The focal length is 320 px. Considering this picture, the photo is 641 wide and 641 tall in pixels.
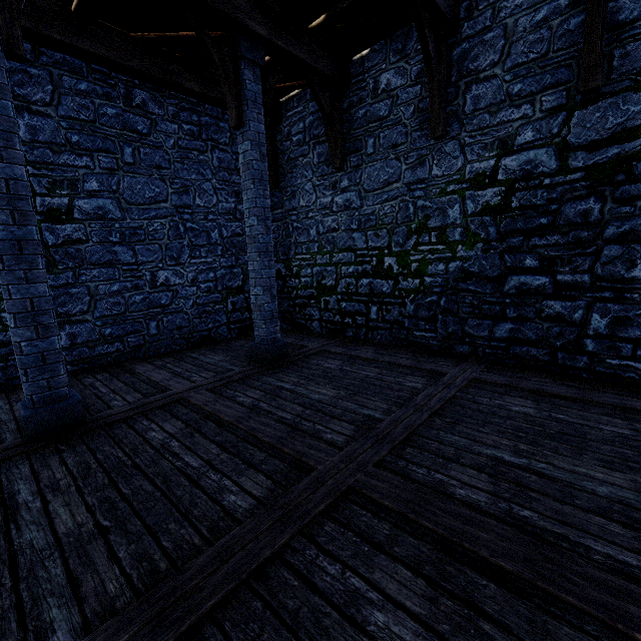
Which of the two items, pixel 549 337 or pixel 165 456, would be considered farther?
pixel 549 337

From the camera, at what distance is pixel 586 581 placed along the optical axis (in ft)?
5.73

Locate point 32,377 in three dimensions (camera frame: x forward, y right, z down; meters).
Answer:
(3.55, -3.19, 0.63)

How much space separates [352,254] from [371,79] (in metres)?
3.48

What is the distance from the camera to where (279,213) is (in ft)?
28.9

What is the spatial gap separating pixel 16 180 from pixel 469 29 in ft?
22.0

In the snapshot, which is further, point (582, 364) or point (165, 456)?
point (582, 364)

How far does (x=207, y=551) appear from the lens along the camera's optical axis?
6.75ft

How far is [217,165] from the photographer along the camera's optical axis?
7.90 m

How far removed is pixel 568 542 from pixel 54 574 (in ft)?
10.6

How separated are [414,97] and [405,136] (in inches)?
25.3

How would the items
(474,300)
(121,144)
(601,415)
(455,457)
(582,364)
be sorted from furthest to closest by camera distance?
(121,144)
(474,300)
(582,364)
(601,415)
(455,457)

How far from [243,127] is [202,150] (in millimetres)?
2798

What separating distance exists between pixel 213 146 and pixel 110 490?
764 cm

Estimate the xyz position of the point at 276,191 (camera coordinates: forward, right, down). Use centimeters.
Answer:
(872, -119, -350)

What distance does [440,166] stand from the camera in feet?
19.1

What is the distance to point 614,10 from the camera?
4.09m

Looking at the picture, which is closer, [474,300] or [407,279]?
[474,300]

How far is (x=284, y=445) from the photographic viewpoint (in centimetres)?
323

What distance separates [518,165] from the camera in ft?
16.5

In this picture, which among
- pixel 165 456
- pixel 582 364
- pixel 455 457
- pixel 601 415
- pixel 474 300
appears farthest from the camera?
pixel 474 300

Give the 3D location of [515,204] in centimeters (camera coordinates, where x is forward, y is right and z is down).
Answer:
(514, 313, -186)

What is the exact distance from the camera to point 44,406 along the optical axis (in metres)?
3.64
